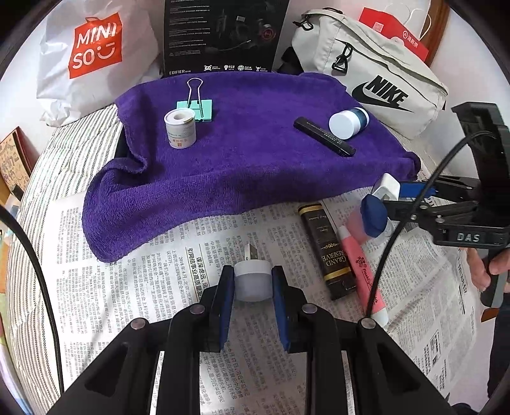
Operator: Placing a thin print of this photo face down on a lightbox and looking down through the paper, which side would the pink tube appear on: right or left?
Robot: left
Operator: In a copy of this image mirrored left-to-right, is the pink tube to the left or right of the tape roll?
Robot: left
